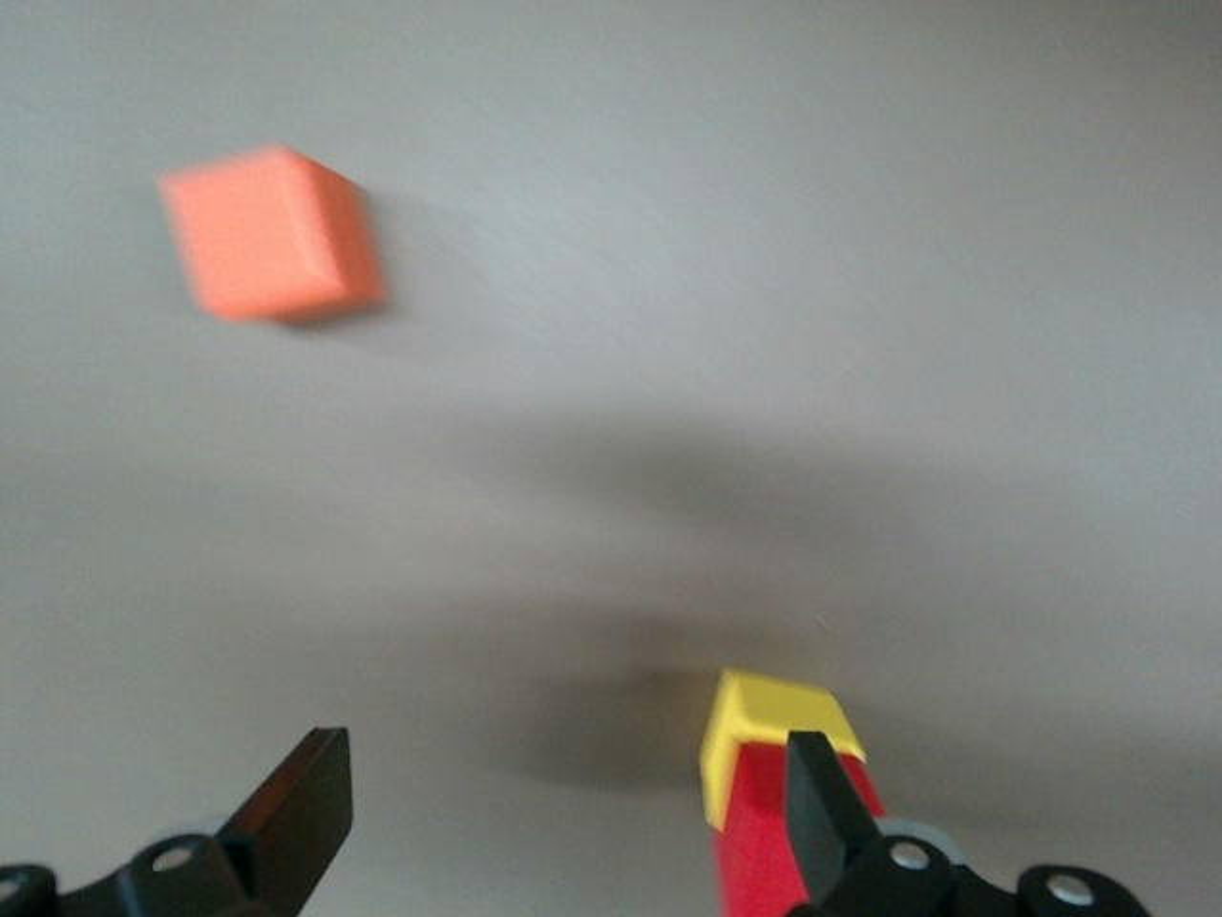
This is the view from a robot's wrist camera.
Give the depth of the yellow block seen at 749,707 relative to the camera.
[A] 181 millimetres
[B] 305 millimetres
[B] 305 millimetres
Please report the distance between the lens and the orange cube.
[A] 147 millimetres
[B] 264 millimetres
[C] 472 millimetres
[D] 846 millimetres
[B] 264 millimetres
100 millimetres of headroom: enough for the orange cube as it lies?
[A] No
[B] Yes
[B] Yes
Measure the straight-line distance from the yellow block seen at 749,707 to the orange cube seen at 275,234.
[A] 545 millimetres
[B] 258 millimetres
[B] 258 millimetres
